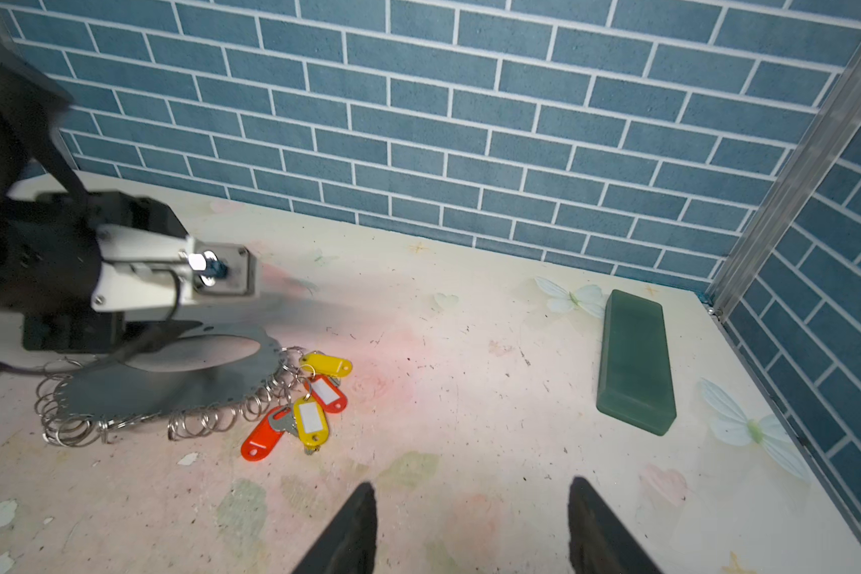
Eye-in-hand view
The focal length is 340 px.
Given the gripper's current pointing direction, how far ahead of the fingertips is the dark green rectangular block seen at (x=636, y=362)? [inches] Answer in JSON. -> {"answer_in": 9.4}
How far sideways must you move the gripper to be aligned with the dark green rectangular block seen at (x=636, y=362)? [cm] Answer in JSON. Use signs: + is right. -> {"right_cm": 18.5}
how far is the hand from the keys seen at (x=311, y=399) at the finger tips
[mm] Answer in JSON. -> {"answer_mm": 263}
